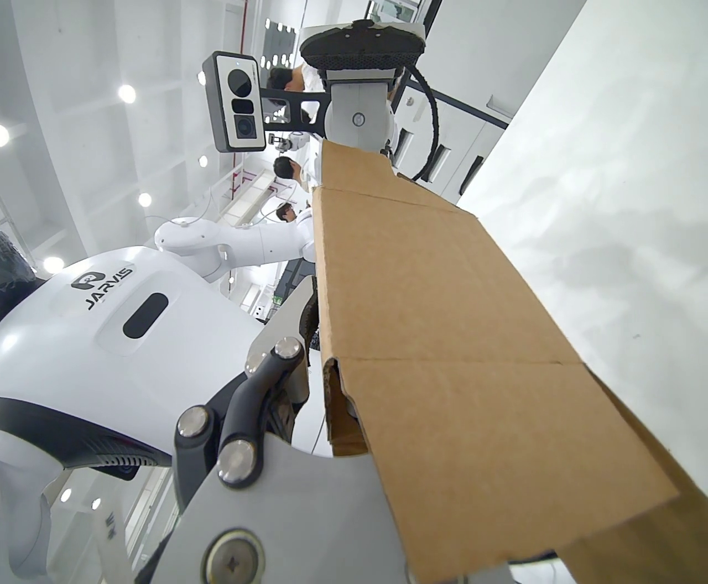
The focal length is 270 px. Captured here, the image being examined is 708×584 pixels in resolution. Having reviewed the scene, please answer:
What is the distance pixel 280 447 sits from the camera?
2.51 inches

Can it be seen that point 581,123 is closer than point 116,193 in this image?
Yes

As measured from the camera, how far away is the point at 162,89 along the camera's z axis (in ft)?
13.290

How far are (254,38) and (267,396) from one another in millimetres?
7595

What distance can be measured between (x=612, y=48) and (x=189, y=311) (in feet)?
2.271

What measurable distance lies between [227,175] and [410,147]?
6.679 meters

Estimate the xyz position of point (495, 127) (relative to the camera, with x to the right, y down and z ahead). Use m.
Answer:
(0.455, -0.475, 0.777)

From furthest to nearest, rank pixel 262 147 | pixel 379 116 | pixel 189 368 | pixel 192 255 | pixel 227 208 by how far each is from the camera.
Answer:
pixel 227 208 > pixel 192 255 > pixel 189 368 > pixel 262 147 > pixel 379 116

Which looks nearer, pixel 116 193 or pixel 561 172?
pixel 561 172

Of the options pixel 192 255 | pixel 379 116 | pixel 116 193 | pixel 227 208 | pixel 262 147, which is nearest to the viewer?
pixel 379 116

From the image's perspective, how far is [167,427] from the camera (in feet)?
0.961

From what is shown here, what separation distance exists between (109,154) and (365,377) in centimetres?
522.9

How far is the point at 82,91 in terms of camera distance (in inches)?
117.90

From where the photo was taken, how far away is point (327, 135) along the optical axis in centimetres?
19.5

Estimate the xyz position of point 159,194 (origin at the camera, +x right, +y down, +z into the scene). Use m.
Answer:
(-3.334, -1.581, 4.649)

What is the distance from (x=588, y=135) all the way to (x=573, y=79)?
0.135 m

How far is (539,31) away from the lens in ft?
2.022

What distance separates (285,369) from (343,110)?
0.179 meters

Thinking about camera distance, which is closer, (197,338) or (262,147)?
(262,147)

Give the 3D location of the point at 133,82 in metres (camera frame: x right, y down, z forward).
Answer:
(-3.052, -2.893, 3.559)

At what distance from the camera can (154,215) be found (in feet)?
15.254

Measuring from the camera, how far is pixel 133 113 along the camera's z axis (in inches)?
147.07

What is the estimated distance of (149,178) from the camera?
4.342 meters
